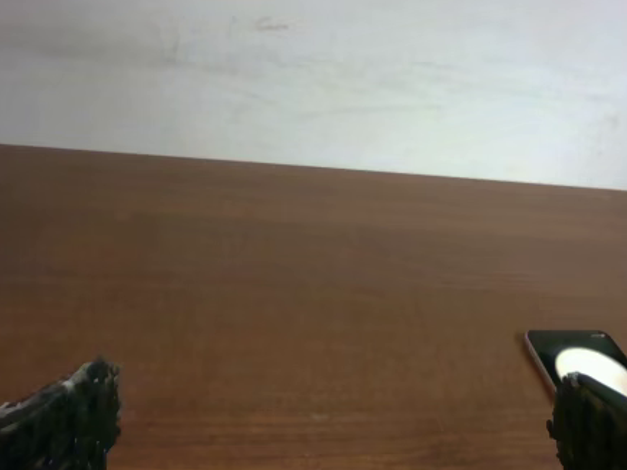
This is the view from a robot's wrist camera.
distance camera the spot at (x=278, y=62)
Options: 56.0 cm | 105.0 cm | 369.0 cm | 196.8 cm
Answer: 56.0 cm
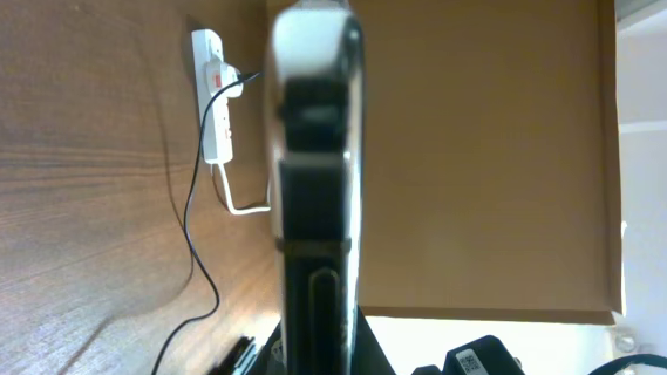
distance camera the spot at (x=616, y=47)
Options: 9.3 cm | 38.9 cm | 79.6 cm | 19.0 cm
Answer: 79.6 cm
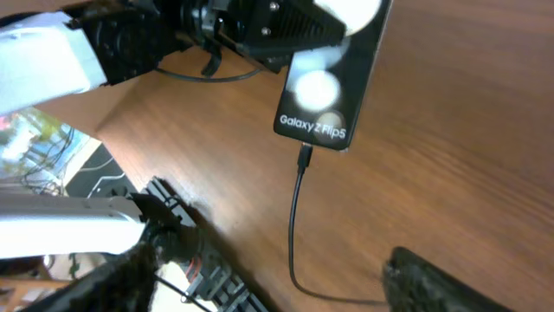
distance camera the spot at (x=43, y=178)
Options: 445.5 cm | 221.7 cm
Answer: 221.7 cm
